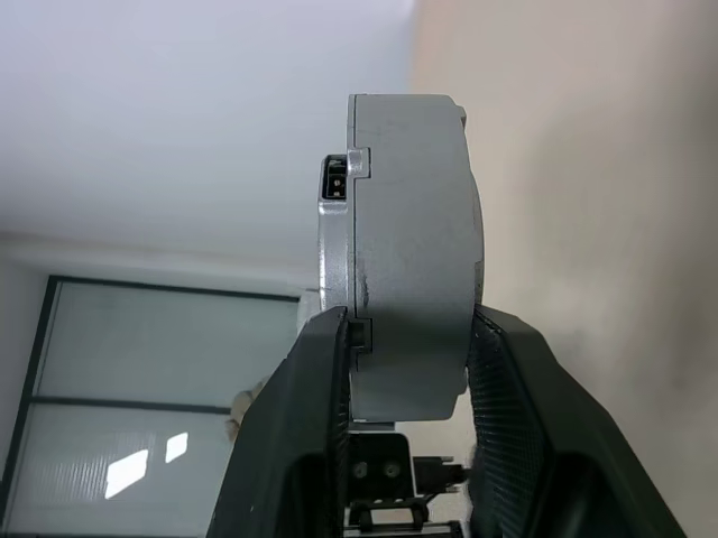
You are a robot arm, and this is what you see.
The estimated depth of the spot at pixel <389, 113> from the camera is 10.8 cm.
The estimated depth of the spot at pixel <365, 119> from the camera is 10.6 cm.
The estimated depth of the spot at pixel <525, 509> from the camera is 6.7 cm.
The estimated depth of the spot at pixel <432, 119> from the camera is 10.7 cm.
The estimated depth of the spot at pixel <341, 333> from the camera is 8.3 cm.
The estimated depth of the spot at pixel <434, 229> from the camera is 9.3 cm.
